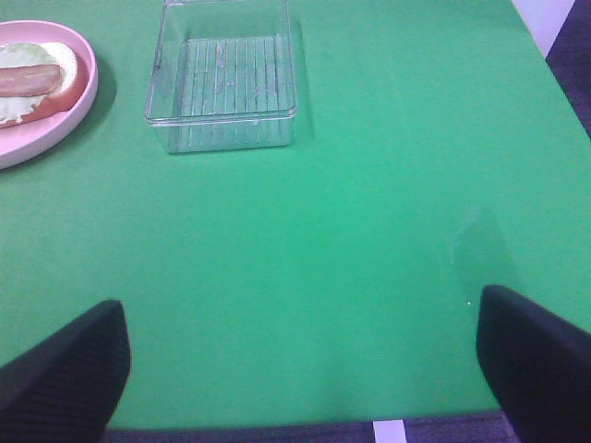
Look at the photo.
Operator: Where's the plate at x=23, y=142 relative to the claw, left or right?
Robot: Left.
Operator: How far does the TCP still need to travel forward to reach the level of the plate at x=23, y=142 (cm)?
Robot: 33.3 centimeters.
